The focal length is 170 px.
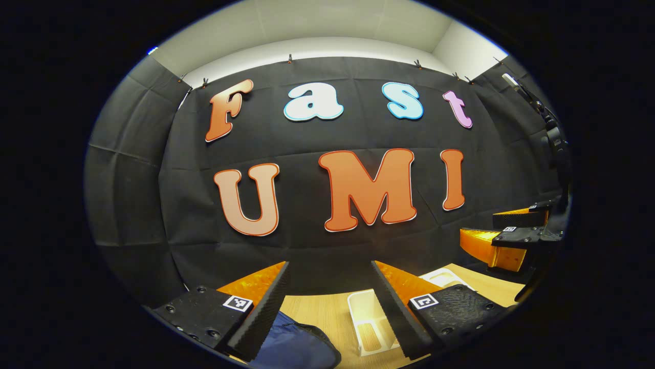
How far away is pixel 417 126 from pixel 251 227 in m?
0.84

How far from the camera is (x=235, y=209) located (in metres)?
0.61

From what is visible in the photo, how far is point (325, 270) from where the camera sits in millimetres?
613

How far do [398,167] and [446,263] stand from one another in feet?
2.13

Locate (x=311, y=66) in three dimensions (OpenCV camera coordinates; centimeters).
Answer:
(-6.9, -68.4, 59.8)

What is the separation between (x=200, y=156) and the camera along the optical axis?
0.61 metres

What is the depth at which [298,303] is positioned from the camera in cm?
57.2

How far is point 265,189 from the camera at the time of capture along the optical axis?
1.964 feet

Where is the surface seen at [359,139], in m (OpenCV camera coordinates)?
(0.127, -0.204, 0.580)

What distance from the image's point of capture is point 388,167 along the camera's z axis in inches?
22.47

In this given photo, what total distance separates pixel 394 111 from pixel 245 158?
0.66 m

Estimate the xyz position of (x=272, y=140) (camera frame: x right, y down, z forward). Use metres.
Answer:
(-0.209, -0.210, 0.596)

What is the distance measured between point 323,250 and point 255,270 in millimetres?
357

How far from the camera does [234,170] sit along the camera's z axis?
2.002 ft

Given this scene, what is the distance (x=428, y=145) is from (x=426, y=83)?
43.3 cm

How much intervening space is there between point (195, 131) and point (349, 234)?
37.38 inches

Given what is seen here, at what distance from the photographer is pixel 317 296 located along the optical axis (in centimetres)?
62.3

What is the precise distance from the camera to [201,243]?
1.922 ft
